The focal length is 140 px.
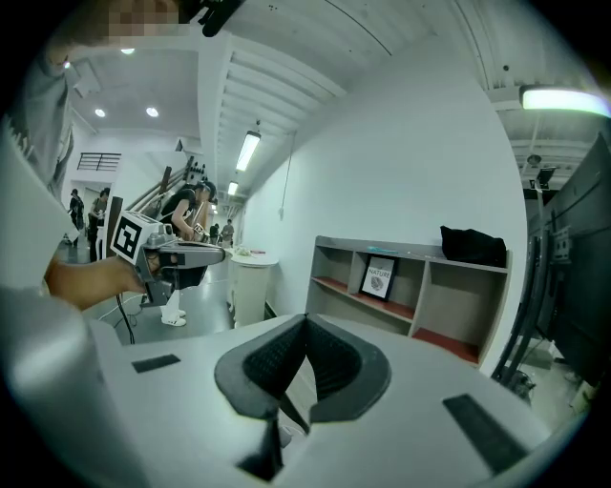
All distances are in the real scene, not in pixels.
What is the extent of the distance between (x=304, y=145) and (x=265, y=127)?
830 millimetres

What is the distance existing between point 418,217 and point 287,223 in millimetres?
1257

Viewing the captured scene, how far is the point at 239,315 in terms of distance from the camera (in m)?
1.21

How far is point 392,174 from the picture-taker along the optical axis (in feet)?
2.03

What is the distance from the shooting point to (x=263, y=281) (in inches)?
50.60

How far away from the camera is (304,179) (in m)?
1.38

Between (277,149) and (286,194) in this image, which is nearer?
(286,194)

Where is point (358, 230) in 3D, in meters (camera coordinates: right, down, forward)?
(0.293, -0.083, 0.782)

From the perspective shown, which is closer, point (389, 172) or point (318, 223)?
point (389, 172)

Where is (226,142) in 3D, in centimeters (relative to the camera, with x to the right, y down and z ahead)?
(-139.9, -180.7, 203.7)

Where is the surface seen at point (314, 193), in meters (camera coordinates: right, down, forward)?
(0.071, -0.439, 1.200)

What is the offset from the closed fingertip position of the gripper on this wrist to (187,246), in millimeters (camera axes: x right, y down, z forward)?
(-198, -51, 102)

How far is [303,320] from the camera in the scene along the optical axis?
3.97 inches

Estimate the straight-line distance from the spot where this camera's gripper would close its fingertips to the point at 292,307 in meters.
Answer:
1.30

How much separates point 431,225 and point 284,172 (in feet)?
6.04

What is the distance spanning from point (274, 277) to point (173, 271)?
61.77 inches

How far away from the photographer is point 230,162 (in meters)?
2.69

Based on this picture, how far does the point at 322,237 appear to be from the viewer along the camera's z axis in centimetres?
90.2

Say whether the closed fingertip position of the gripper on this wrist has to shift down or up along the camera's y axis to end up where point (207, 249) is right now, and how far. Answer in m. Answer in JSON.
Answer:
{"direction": "up", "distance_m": 0.046}

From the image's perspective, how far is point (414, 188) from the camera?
52.8 cm

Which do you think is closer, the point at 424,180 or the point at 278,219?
the point at 424,180

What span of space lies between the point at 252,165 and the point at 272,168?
0.82 m

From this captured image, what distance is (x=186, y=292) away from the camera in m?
1.73

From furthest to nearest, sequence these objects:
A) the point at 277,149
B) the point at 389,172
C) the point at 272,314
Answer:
the point at 277,149
the point at 272,314
the point at 389,172

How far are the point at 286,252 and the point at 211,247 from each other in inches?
50.15

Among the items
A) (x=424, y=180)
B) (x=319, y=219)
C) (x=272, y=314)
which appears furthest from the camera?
(x=272, y=314)

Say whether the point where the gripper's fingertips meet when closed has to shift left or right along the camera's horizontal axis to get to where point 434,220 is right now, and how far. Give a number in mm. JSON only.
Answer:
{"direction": "right", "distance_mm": 514}
